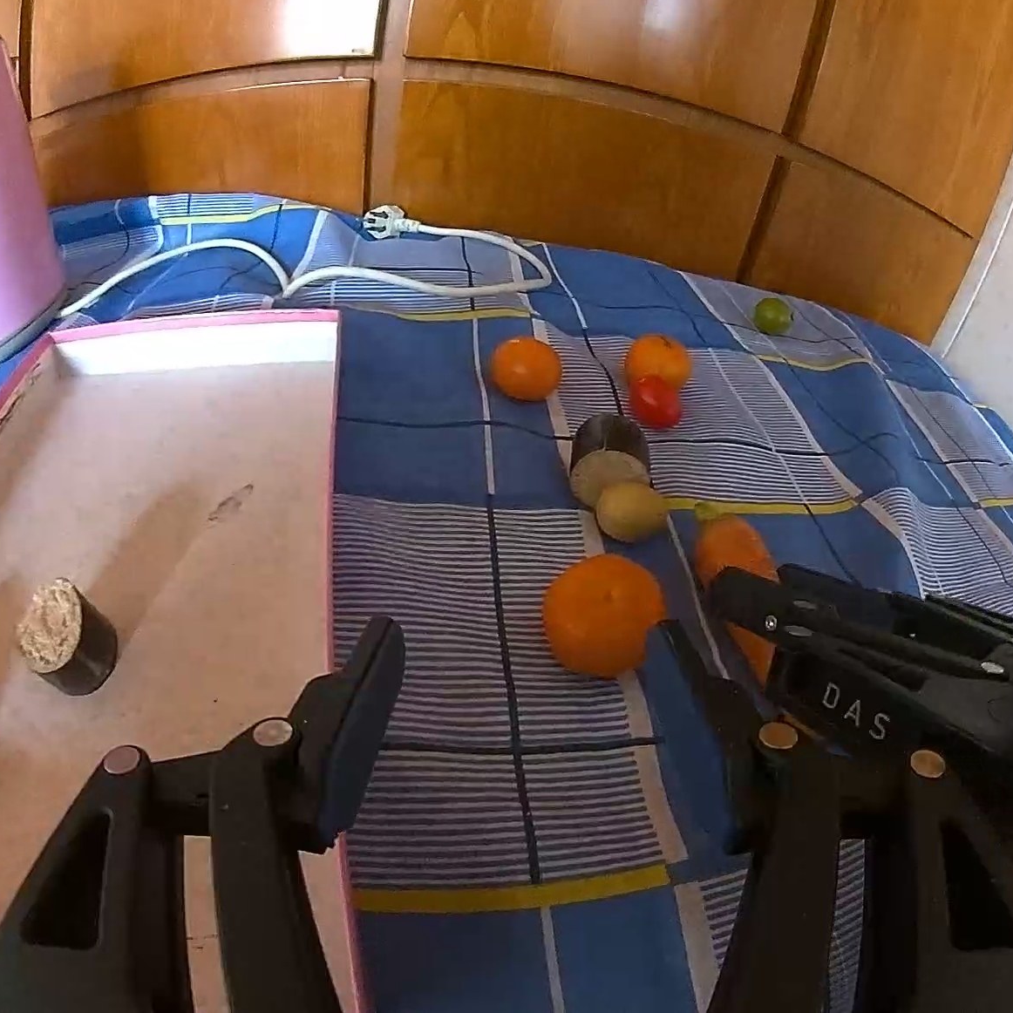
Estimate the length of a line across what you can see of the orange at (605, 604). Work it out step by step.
Physical size ≈ 4.0 cm
Edges: (571, 670), (628, 560)
Size in the image = √((628 − 571)² + (670 − 560)²) = 124 px
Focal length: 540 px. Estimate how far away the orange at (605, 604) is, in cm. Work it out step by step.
Depth = focal length × physical size / size in the image = 540 × 4.0 / 124 = 17.4 cm
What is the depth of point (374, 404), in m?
0.258
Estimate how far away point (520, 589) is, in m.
0.194
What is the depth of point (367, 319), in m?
0.307
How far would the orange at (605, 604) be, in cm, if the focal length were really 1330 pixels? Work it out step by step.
Depth = focal length × physical size / size in the image = 1330 × 4.0 / 124 = 42.9 cm
